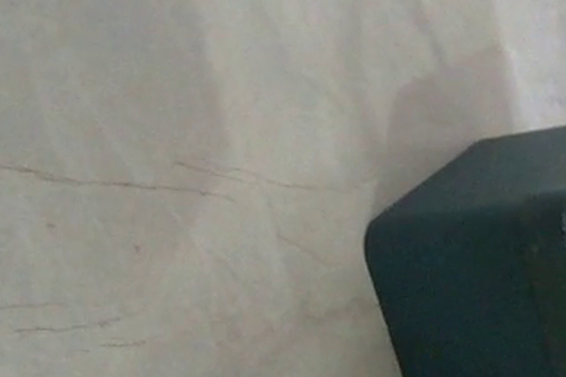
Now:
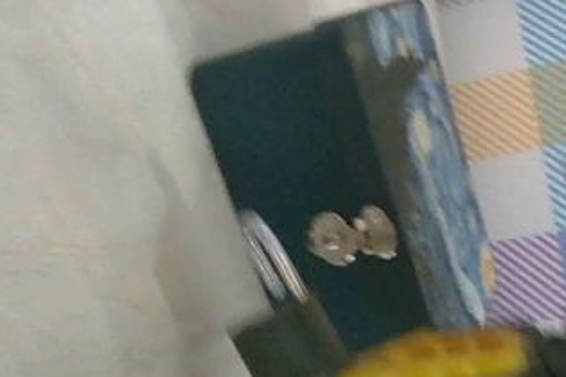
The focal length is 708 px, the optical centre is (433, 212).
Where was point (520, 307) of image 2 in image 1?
out of view
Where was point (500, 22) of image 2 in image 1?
out of view
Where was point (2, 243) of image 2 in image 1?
[195, 158]
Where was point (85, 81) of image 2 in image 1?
[293, 10]
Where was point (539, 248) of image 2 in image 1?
out of view
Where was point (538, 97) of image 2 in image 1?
out of view
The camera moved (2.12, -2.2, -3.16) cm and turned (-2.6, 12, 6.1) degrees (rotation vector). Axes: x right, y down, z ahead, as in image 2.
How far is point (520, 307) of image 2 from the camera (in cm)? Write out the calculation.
Same point in image 1: out of view, so can't triangulate
Depth ~ 72.4 cm
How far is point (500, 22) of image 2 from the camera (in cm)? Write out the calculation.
Same point in image 1: out of view, so can't triangulate
Depth ~ 76.0 cm
